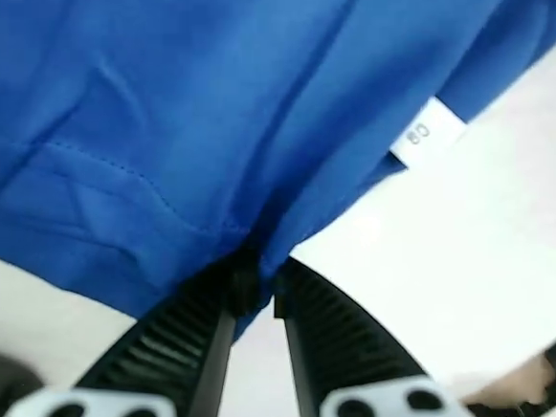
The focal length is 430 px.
When you look at this photo, can you tell me which of the two, pixel [297, 346] or pixel [356, 290], is positioned farther away from the camera that took it?
=> pixel [356, 290]
Pixel [190, 74] — depth? (in centimeters) Digits only.
=> 10.4
How far is pixel [322, 144] from where the picture was taken? (in centimeters) Digits only.
=> 11.3
Where along the depth axis is pixel [99, 348], counting from the camera? (in centimeters) Digits only.
=> 14.3
Find the distance between pixel [403, 29] and the camera. (in centimeters) Digits only.
=> 10.0
From the camera, how far is pixel [378, 98]? (in centimeters) Digits only.
=> 10.8
